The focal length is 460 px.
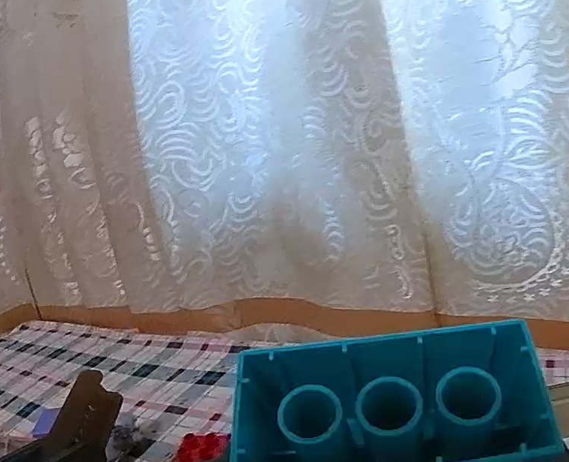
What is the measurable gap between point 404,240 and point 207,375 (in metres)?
0.211

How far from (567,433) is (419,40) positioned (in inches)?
11.74

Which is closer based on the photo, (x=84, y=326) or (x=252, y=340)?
(x=252, y=340)

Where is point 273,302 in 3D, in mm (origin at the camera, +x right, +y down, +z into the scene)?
(-11, 71, 464)

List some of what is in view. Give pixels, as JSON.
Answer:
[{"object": "teal plastic brick", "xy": [389, 428]}]

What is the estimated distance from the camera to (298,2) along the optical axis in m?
0.354

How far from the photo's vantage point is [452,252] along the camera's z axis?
35.9 centimetres

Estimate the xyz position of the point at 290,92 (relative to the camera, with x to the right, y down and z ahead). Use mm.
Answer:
(1, -120, 392)

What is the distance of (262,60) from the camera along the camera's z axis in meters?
0.419

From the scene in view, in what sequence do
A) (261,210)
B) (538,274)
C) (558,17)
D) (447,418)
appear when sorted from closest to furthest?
(447,418)
(558,17)
(538,274)
(261,210)

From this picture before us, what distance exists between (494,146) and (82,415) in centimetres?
31.5

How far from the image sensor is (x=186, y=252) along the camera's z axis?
0.469 meters

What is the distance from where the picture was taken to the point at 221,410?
1.114 ft

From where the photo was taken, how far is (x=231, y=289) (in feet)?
1.564

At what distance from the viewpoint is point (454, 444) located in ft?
0.260

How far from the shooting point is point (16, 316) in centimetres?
64.0

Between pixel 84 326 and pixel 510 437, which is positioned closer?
pixel 510 437

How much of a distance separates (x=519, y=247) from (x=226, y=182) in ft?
0.903
